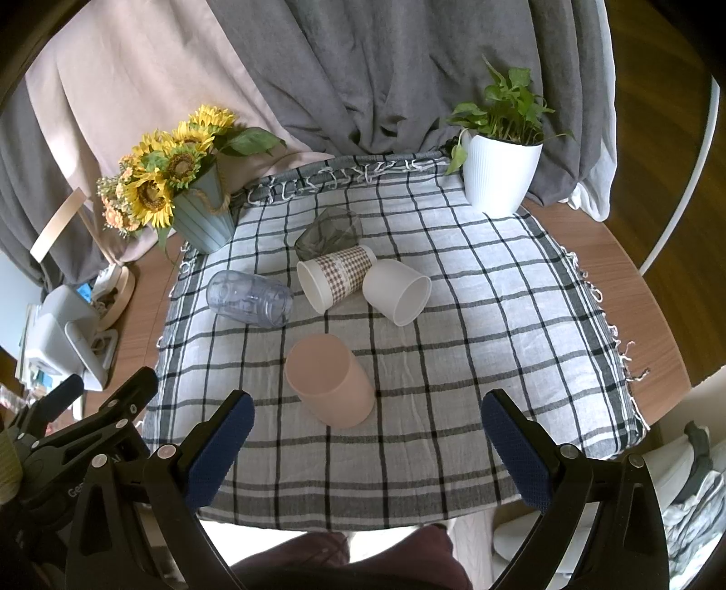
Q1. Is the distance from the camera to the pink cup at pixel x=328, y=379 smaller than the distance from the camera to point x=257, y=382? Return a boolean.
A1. true

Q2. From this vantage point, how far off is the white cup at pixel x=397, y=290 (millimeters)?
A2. Depth: 306 mm.

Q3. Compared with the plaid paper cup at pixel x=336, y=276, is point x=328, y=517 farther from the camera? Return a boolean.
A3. false

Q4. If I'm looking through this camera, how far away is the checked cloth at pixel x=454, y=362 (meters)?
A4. Its depth is about 0.317 m.

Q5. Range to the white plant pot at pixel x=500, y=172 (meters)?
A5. Close to 0.365 m.

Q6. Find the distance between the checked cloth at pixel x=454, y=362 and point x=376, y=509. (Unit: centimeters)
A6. Looks like 19.0 cm.

